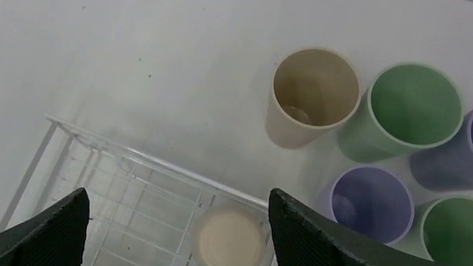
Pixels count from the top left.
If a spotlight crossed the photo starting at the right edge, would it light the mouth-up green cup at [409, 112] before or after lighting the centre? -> Before
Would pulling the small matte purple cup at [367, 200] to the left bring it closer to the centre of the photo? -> Yes
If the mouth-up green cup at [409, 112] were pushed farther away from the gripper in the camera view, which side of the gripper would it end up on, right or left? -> Right
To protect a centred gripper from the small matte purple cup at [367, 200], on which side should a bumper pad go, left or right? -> Right
